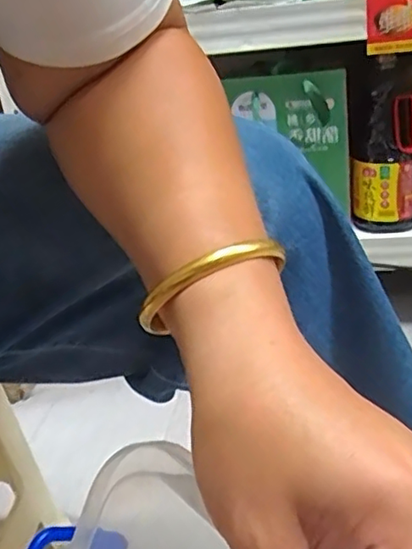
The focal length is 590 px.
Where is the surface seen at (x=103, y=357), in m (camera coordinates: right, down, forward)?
(-0.068, 0.055, 0.402)

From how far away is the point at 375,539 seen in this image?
6.80 inches

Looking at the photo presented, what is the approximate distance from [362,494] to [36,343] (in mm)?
279

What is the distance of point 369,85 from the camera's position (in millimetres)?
895

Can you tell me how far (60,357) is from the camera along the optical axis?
0.414 m

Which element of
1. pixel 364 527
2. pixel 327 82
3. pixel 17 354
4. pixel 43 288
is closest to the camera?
pixel 364 527

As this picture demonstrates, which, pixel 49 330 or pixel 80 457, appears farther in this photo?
pixel 80 457

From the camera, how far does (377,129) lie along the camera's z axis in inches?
36.70

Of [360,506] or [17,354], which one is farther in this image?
[17,354]

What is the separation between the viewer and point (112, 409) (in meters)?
0.929

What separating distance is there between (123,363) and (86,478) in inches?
22.56

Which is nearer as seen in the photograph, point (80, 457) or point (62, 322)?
point (62, 322)

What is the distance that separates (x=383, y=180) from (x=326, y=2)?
0.986 feet

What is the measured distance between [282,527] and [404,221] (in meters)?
0.900

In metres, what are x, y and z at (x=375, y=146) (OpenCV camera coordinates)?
(0.277, -0.209, 0.938)

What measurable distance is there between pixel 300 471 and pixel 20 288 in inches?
9.48

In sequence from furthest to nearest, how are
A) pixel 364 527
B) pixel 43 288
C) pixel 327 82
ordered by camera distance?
pixel 327 82 → pixel 43 288 → pixel 364 527

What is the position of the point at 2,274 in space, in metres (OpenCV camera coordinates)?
(-0.127, -0.001, 0.372)

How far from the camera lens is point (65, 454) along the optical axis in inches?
36.41

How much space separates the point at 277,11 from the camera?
876 millimetres

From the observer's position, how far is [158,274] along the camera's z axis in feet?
0.819

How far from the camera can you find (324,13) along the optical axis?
2.850ft

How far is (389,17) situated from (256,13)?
0.200 metres
